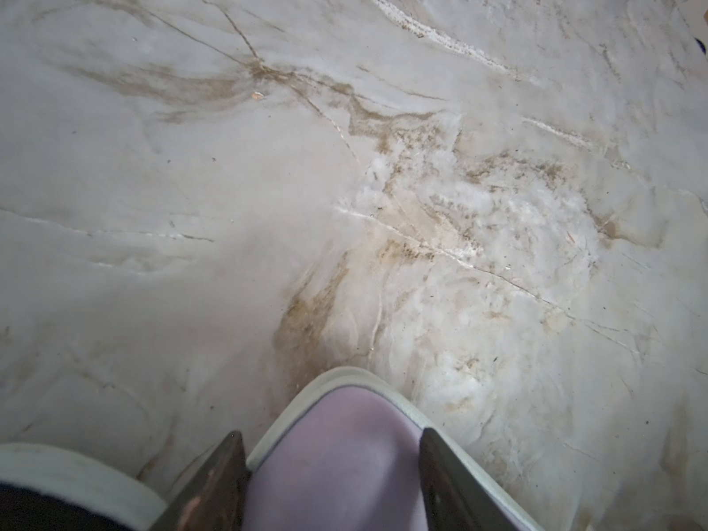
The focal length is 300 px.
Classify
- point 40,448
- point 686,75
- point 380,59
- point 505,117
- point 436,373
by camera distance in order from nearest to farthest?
1. point 40,448
2. point 436,373
3. point 380,59
4. point 505,117
5. point 686,75

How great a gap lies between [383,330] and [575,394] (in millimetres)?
131

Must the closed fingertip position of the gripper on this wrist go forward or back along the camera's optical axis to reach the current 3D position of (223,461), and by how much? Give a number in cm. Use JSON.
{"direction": "back", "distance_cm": 2.0}

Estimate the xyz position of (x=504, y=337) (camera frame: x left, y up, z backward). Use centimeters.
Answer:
(-8.5, -3.9, -17.6)

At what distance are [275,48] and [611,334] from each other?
267mm

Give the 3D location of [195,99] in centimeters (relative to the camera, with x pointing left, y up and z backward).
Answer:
(7.6, 7.4, -13.9)

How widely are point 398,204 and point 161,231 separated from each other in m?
0.117

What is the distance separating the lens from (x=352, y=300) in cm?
14.6

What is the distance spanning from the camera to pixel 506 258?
0.189m

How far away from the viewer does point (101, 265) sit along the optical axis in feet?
0.363

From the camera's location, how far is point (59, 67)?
12.1 centimetres

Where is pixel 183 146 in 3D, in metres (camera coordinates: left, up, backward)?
(0.078, 0.050, -0.132)

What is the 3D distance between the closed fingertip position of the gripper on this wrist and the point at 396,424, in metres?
0.022

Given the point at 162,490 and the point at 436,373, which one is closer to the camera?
the point at 162,490

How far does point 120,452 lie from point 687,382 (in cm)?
34.8

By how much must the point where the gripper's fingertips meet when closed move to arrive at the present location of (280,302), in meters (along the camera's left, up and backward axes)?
(0.028, 0.037, -0.040)

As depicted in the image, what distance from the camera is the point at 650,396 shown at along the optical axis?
0.691 feet

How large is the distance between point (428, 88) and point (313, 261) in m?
0.133

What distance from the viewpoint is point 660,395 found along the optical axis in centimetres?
21.4

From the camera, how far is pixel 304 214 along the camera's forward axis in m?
0.147

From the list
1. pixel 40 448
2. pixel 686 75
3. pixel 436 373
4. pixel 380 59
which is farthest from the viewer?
pixel 686 75

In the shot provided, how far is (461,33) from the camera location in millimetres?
219

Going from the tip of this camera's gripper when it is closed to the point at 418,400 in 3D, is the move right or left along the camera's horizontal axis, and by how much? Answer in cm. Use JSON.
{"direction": "right", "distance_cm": 3.8}

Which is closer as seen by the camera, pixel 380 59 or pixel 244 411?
pixel 244 411

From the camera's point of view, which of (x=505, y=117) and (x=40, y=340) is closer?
(x=40, y=340)

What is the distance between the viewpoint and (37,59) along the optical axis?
11.8 cm

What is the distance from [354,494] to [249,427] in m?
0.052
